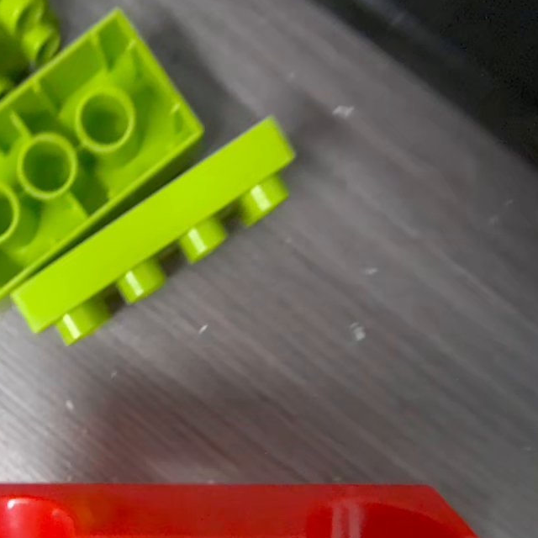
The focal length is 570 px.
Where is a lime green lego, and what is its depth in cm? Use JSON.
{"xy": [233, 185], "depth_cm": 11.3}
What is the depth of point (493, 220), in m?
0.14
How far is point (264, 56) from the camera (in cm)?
14.4
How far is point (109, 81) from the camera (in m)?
0.13
